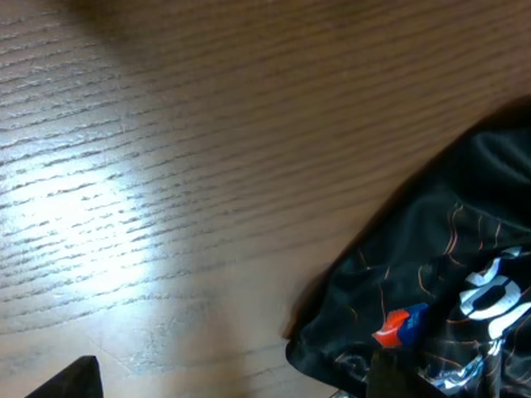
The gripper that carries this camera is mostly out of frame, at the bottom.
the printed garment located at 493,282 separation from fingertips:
204 mm
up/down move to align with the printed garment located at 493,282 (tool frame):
down: 52 mm
